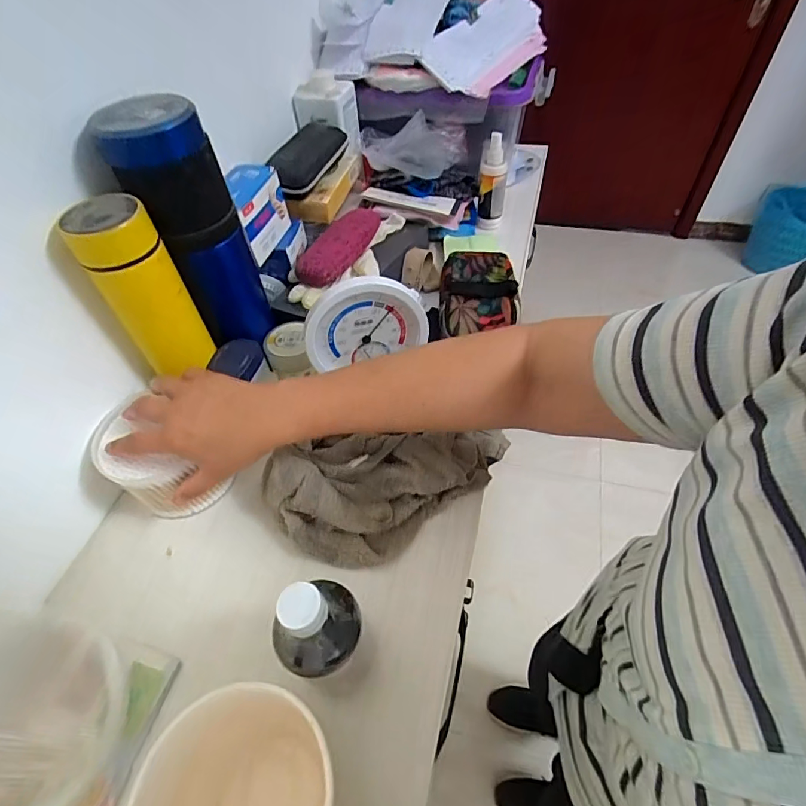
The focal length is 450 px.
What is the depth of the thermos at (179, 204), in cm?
43.8
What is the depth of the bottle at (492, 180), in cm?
68.5
